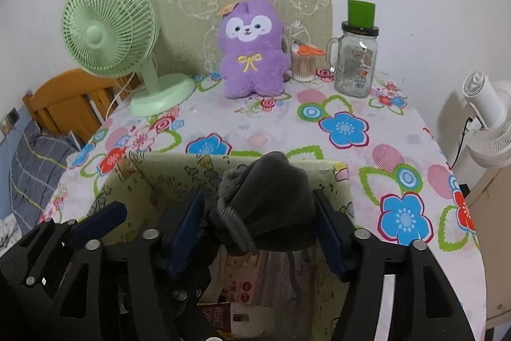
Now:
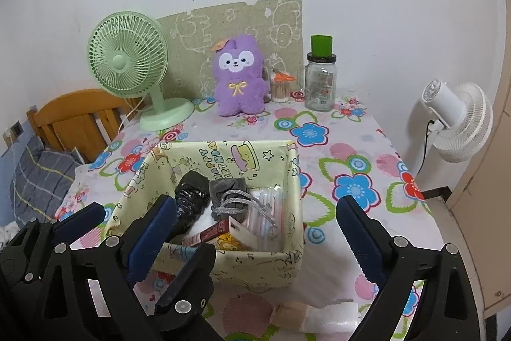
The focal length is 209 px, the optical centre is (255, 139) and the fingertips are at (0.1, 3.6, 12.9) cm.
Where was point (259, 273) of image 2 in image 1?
out of view
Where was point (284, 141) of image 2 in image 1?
[329, 163]
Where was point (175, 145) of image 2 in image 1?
[150, 156]
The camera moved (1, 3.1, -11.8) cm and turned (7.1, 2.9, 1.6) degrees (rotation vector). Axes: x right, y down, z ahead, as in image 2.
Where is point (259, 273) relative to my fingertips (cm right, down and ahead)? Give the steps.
Same point in image 1: out of view, so can't triangulate
Depth: about 15.7 cm
Right of the camera: about 0.4 cm
Down from the camera: about 11.7 cm
From the fingertips = (right, down, depth) - fingertips = (0.4, 11.7, 15.7) - (0.1, 3.6, 12.9) = (0.3, 8.1, 2.8) cm
Would the fingertips close on that exact spot? no
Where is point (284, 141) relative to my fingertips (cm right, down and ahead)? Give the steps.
Same point in image 1: (329, 163)
Lens distortion: small
Without the rotation = (329, 163) rotated by (-7.1, -2.9, -1.6) degrees = (320, 187)
Shift in y = 187 - 141 = 46 px
Pixels from centre = 187 - 139 = 48 px
Depth = (focal length * move down - pixels from centre * move ahead) / shift = (209 * 3.1 - 48 * (-11.8)) / 46 = (647.9 - (-566.4)) / 46 = 1214.3 / 46 = 26.4 cm
Right of the camera = (x - centre x) * depth / focal length = (284 - 255) * 26.4 / 209 = 3.7 cm
Down from the camera = (y - centre y) * depth / focal length = (141 - 139) * 26.4 / 209 = 0.3 cm
From the fingertips = (right, down, depth) - fingertips = (3.7, 0.3, 26.4) - (0.1, 3.6, 12.9) = (3.6, -3.3, 13.5) cm
Would the fingertips close on that exact spot? no
